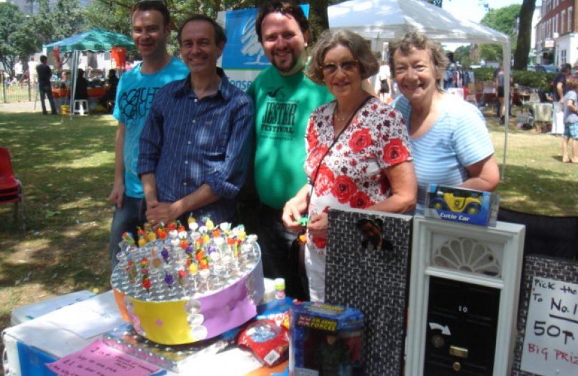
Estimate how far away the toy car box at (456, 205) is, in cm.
129.9
